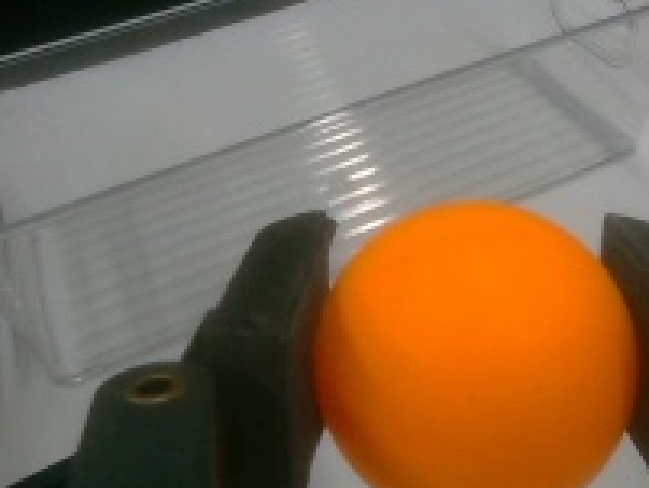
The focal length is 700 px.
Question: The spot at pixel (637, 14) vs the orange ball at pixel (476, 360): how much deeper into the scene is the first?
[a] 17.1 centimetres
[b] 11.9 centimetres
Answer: [a] 17.1 centimetres

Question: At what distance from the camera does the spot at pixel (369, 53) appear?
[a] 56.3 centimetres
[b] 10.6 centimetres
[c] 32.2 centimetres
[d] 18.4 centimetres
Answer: [c] 32.2 centimetres

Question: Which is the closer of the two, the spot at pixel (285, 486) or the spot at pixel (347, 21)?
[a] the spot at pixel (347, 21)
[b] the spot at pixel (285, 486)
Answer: [b] the spot at pixel (285, 486)

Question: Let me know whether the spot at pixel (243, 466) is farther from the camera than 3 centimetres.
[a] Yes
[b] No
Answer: [a] Yes

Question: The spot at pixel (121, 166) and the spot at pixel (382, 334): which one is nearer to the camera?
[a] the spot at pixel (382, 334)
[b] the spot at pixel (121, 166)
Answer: [a] the spot at pixel (382, 334)

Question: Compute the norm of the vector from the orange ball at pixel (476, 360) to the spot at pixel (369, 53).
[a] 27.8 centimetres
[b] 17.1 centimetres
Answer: [a] 27.8 centimetres

